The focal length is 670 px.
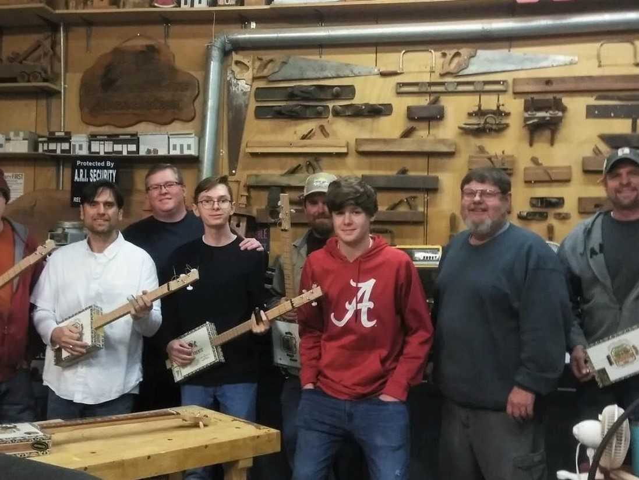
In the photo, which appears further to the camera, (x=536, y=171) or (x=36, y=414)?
(x=536, y=171)

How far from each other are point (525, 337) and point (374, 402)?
57 cm

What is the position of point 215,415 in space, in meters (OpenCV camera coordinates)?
(-0.37, 0.63, 2.41)

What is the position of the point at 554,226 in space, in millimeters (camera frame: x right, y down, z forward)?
(1447, -83, 4191)

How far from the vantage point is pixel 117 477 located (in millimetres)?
1864

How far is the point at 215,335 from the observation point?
2.67 meters

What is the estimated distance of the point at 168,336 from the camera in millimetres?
2822

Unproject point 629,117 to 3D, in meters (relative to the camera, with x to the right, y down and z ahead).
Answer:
(1.85, -0.73, 4.08)

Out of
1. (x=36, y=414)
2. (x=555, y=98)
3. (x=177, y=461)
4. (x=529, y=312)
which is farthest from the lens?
(x=555, y=98)

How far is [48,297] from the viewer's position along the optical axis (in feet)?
8.86

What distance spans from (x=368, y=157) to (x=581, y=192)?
1.32m

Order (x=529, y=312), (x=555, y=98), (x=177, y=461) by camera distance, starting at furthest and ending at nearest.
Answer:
(x=555, y=98) > (x=529, y=312) > (x=177, y=461)

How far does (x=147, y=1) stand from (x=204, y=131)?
986 millimetres

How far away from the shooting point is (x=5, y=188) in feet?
8.96

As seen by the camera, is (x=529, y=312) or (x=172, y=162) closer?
(x=529, y=312)

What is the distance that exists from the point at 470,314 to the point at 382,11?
8.62 ft

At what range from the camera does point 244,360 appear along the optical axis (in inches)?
109

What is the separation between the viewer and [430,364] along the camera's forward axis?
8.77 feet

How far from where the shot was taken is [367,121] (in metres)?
4.39

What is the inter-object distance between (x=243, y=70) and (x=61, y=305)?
2.37m

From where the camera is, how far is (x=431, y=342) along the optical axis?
246cm

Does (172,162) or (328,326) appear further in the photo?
(172,162)

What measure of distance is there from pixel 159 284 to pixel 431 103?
2.26m
